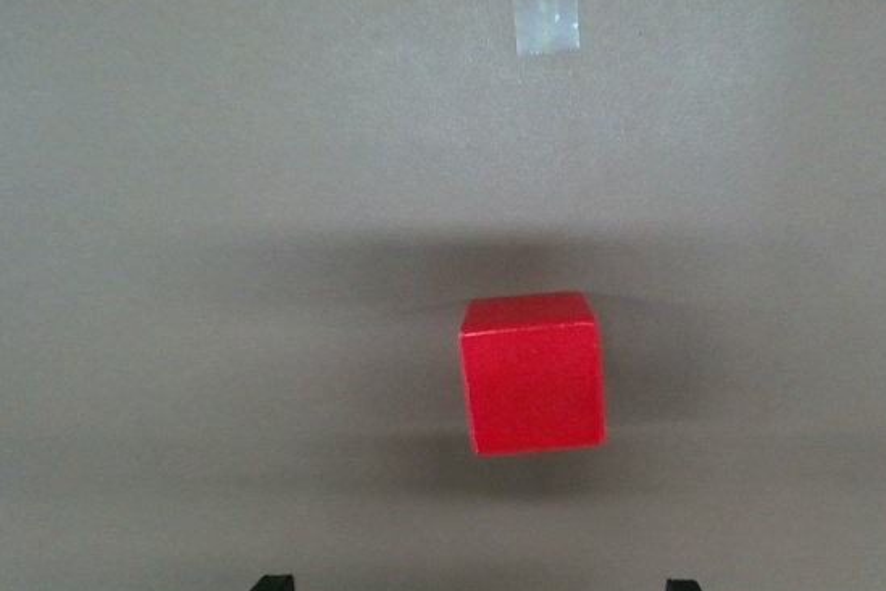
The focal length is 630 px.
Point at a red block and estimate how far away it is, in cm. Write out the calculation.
Position in the image: (528, 347)
Endpoints: (464, 379), (599, 366)
Apparent size = √((599 − 464)² + (379 − 366)²) = 136 px
True size ≈ 4.8 cm
Distance = focal length × true size ÷ apparent size = 630 × 4.8 ÷ 136 = 22.2 cm
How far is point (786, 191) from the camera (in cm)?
25.4
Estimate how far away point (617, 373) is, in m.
0.28
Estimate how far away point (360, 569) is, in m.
0.30
